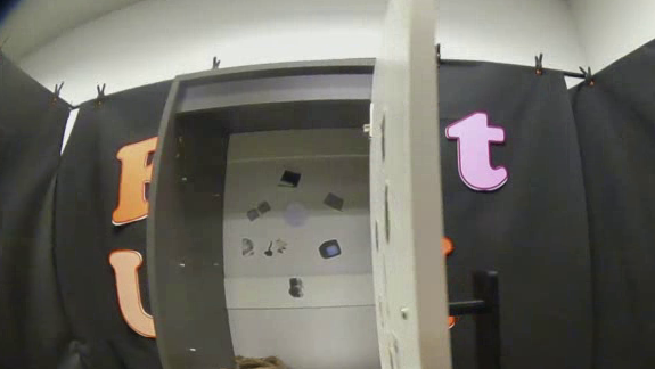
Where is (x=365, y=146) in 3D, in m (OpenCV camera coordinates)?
(0.085, -0.103, 0.883)

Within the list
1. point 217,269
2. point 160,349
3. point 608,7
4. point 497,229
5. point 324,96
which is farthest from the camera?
point 608,7

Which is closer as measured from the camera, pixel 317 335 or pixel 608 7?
pixel 317 335

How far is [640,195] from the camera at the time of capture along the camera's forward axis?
74.8cm

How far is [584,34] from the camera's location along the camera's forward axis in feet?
4.594

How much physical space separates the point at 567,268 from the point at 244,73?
3.222 ft

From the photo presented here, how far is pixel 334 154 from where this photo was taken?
883mm

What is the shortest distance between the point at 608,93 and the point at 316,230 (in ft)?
3.225

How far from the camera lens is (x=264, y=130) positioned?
0.885m

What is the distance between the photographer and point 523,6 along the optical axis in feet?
4.994

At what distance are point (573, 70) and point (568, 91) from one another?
15.0cm

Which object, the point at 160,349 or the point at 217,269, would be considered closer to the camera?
the point at 160,349

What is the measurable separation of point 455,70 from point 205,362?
1.127m

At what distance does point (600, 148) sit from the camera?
89.5 cm

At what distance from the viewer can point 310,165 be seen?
2.880ft

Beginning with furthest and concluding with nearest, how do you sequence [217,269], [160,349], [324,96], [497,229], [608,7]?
[608,7]
[497,229]
[217,269]
[324,96]
[160,349]

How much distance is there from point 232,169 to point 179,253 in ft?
1.049

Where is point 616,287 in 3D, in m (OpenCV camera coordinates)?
(0.780, 0.308, 0.757)

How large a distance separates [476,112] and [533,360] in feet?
2.826

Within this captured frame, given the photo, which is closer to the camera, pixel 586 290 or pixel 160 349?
pixel 160 349

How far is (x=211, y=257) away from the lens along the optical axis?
2.453 feet

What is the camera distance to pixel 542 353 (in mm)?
795

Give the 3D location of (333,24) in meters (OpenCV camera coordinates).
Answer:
(-0.041, -0.766, 1.451)
